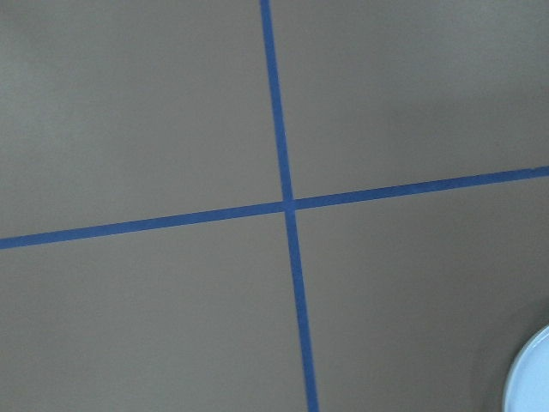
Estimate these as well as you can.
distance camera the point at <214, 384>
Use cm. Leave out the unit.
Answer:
36.1
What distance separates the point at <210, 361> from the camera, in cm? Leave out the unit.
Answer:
36.3
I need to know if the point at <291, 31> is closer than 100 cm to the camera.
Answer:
yes
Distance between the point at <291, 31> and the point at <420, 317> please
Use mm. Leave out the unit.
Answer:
300
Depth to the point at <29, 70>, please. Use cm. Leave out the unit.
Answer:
39.4
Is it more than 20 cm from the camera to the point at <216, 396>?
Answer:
yes
